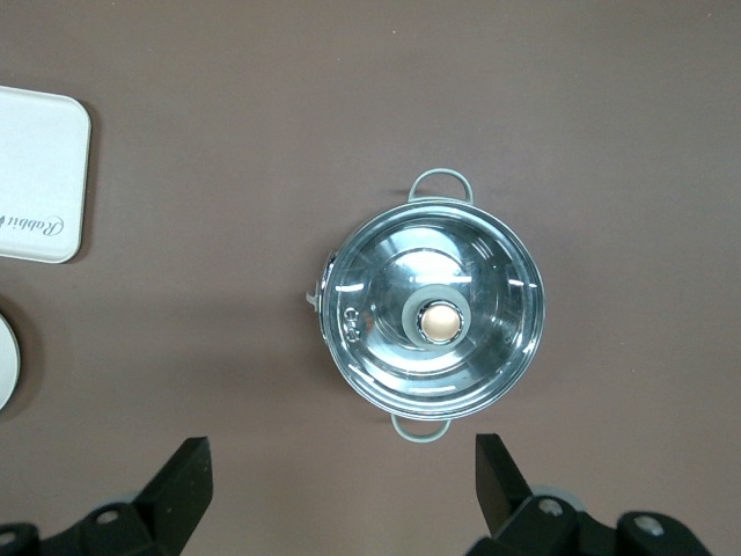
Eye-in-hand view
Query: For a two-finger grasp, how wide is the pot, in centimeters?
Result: 26.6
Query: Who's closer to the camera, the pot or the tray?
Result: pot
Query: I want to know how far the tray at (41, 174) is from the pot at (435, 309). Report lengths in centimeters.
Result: 55.0
